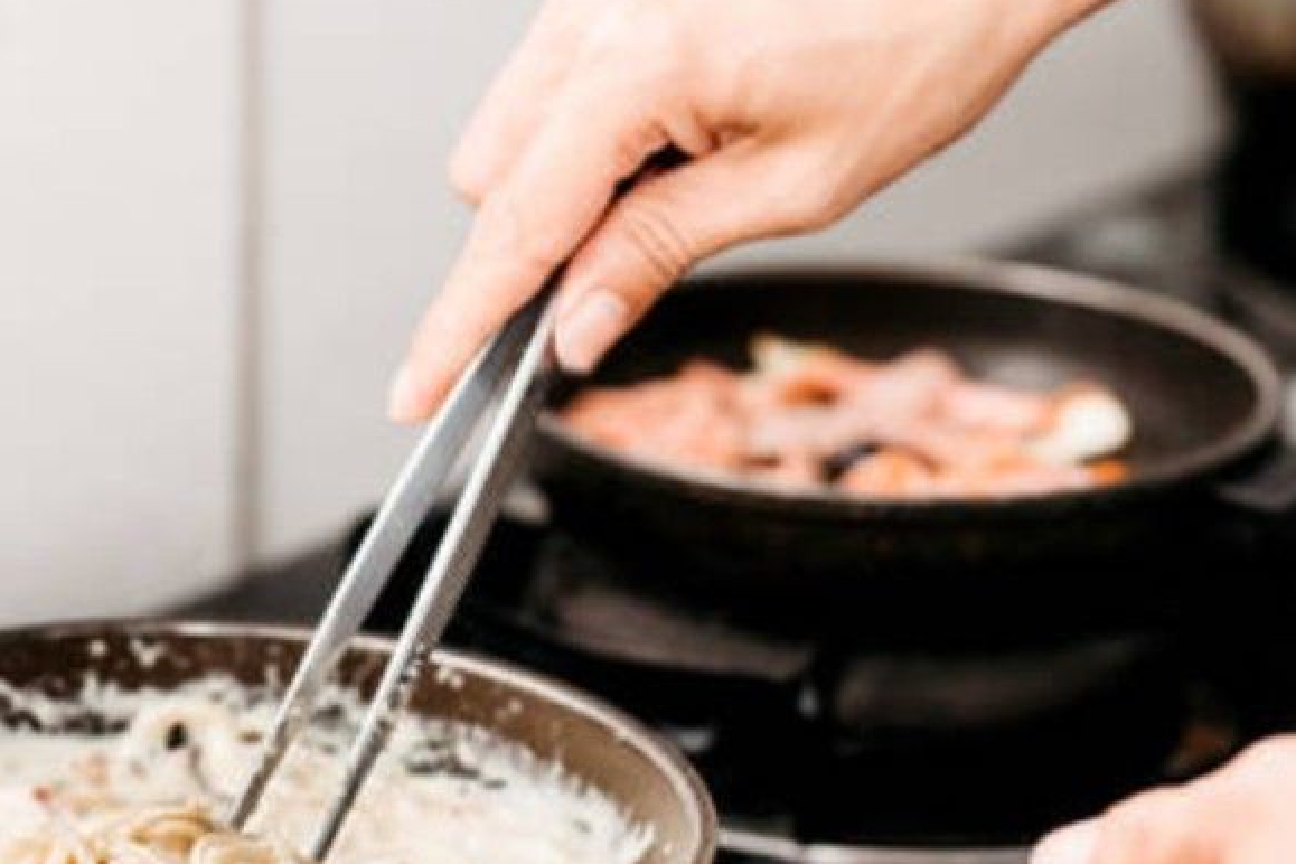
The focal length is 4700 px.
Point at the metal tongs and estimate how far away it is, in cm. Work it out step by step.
Pixel: (392, 533)
Edges: (240, 829), (553, 278)
Apparent span = √((553 − 240)² + (829 − 278)²) = 634 px
Real span ≈ 16.6 cm
Distance from the camera = focal length × real span ÷ apparent span = 4700 × 16.6 ÷ 634 = 123.1 cm
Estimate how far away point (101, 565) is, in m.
1.49
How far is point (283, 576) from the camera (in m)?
1.57
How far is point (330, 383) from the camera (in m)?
1.58
